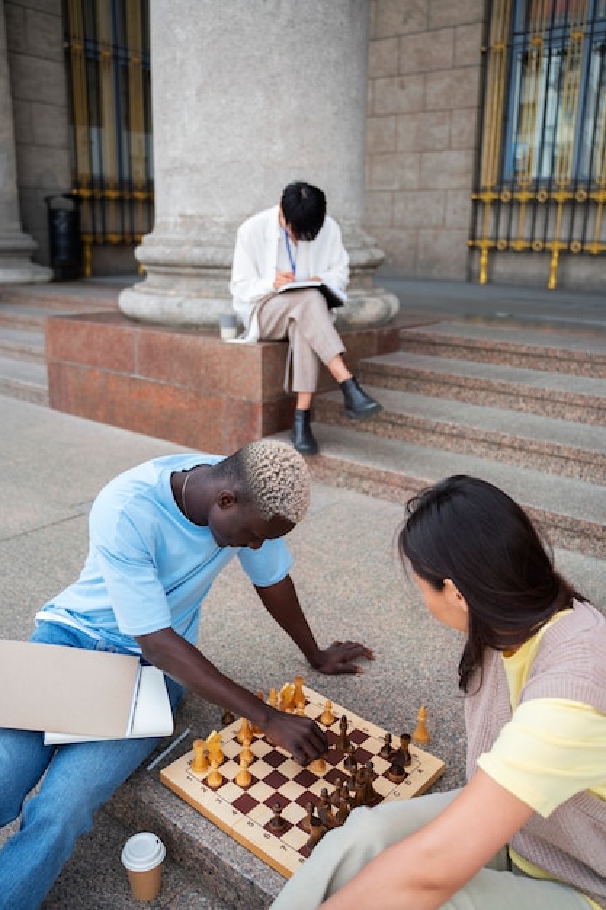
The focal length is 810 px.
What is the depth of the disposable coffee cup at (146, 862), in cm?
198.6
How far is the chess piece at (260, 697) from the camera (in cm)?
224.6
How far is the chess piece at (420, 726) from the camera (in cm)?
242.8
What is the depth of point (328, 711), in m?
2.336
